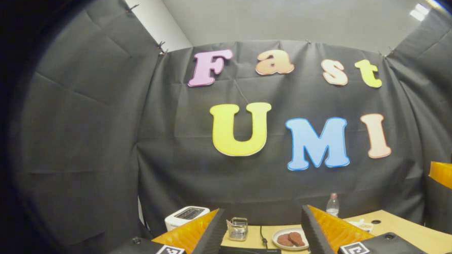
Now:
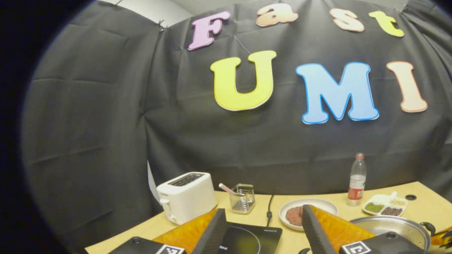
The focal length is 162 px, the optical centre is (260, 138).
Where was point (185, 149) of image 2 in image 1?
[177, 183]
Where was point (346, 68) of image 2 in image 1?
[327, 123]
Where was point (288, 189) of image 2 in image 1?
[274, 221]
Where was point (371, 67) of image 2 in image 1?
[347, 121]
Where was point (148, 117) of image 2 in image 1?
[141, 147]
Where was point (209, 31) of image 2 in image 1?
[211, 69]
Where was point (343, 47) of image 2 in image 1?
[327, 101]
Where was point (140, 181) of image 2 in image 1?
[130, 208]
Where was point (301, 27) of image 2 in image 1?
[295, 78]
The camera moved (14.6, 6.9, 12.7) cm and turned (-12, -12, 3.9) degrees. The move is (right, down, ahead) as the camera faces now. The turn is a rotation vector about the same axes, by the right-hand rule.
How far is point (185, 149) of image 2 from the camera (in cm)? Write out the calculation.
In image 1: (177, 183)
Lens distortion: too large to triangulate
Estimated depth ≈ 85.1 cm
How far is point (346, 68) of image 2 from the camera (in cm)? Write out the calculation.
In image 1: (327, 123)
Lens distortion: too large to triangulate
Estimated depth ≈ 62.3 cm
